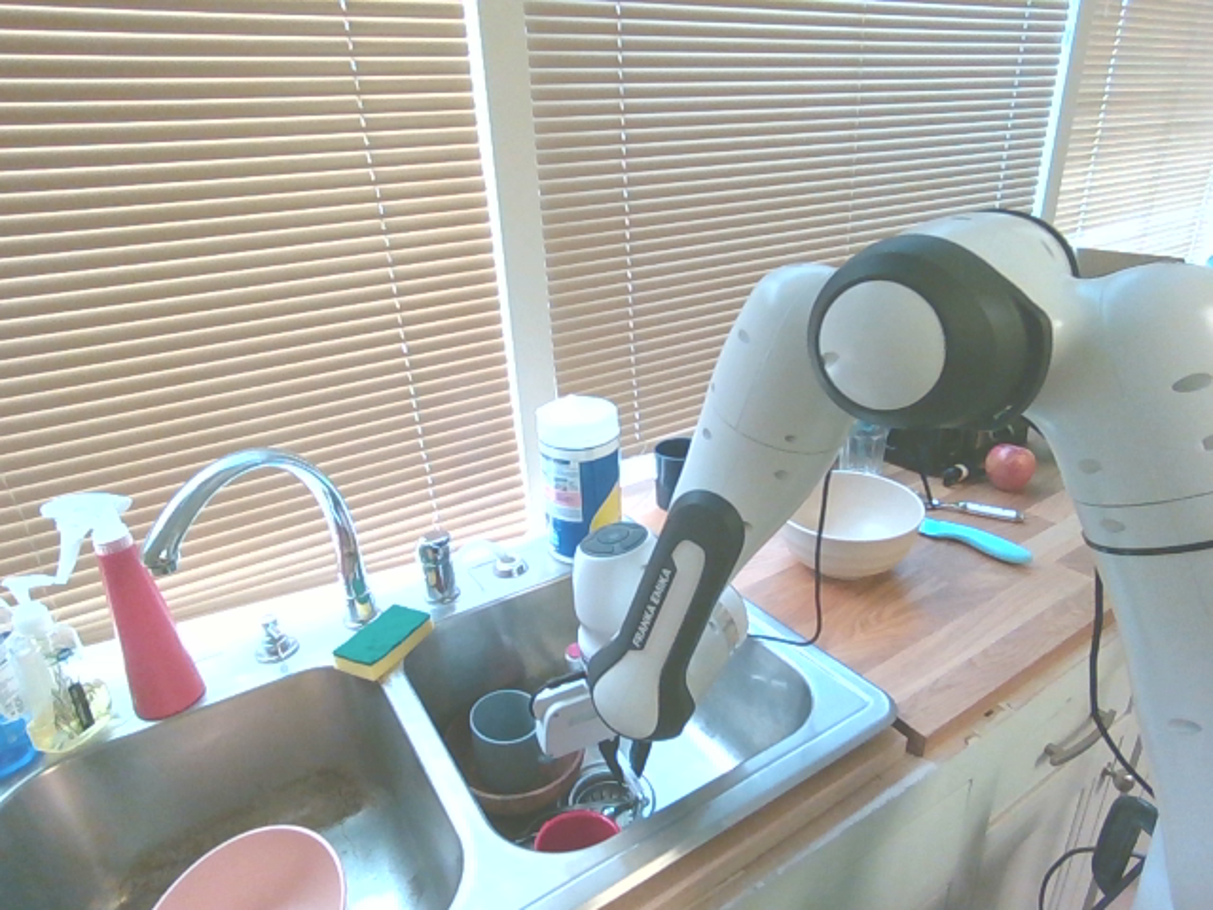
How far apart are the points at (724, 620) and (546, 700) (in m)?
0.224
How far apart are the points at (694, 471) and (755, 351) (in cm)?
10.6
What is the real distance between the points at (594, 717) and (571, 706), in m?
0.037
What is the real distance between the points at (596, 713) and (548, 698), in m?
0.058
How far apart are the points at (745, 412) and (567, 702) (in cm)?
40.7
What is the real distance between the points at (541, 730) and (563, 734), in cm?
2.6
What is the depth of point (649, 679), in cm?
61.7
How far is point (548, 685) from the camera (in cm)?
78.5
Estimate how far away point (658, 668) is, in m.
0.612
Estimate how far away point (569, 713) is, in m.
0.791
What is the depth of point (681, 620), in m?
0.589
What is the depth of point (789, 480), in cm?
55.3
